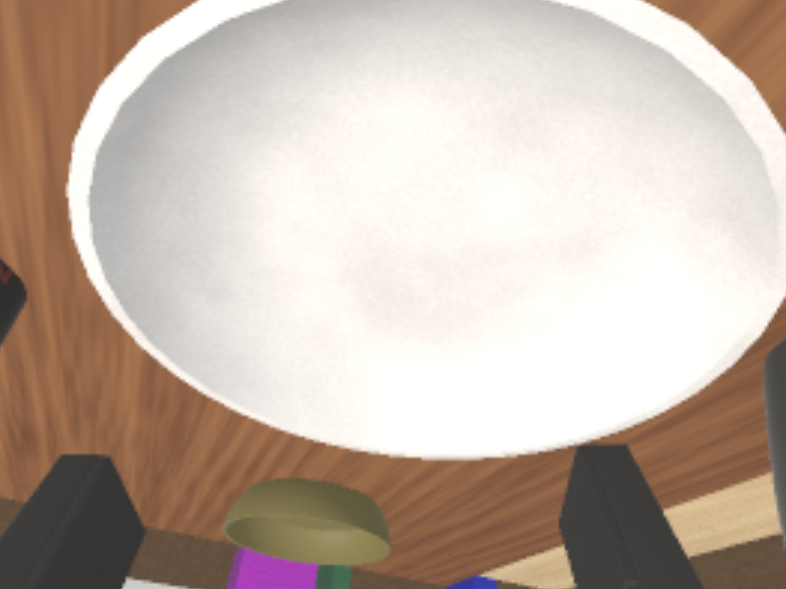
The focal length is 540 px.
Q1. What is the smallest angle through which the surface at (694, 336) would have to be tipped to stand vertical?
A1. 37 deg.

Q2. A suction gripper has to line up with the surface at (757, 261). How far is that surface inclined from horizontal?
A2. 58 deg.

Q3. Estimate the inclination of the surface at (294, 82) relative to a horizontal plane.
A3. 33 deg.

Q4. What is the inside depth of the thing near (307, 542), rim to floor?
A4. 15 mm.

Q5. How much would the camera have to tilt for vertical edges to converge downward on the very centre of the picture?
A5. 50 deg.

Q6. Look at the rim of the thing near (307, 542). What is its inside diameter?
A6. 74 mm.

